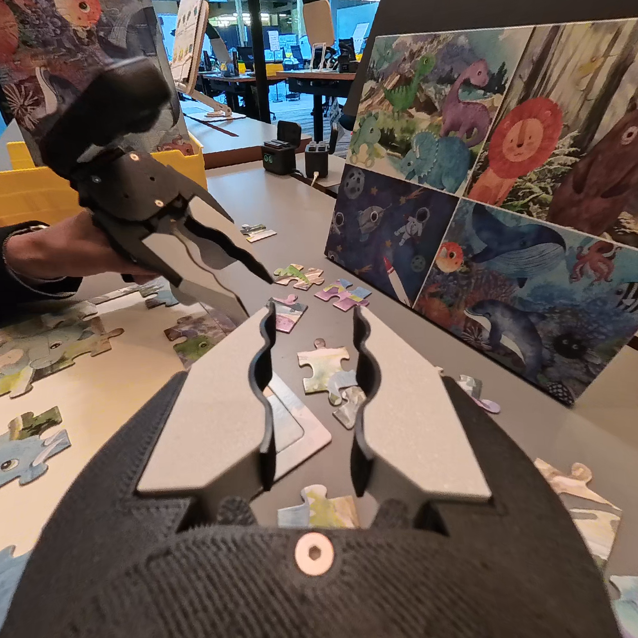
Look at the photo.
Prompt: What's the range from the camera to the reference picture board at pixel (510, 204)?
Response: 25.0 cm

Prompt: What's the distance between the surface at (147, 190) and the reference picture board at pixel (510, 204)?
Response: 28.5 cm

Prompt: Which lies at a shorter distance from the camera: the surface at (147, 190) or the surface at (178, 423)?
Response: the surface at (178, 423)

